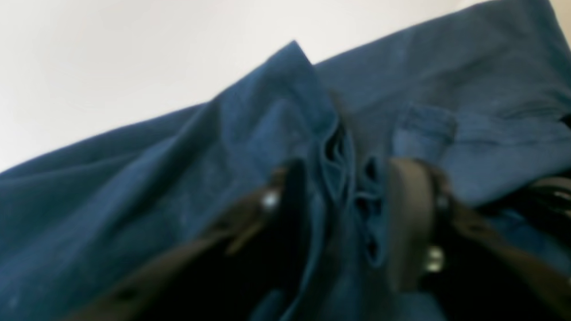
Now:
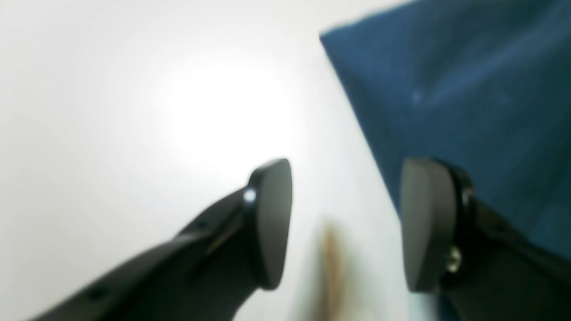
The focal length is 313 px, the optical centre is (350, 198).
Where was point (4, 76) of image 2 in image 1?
out of view
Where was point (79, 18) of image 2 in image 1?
out of view
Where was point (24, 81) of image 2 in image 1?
out of view
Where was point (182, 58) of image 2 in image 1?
out of view
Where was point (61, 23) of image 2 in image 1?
out of view
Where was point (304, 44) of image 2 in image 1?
out of view
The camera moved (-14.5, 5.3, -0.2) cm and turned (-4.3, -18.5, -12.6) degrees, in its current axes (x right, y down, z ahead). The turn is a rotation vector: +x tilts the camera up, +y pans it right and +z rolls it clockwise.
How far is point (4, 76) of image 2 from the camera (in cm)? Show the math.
Same point in image 1: out of view, so can't triangulate
Estimated depth ≈ 14.6 cm
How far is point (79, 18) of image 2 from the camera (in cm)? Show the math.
Same point in image 1: out of view, so can't triangulate
Estimated depth ≈ 15.2 cm
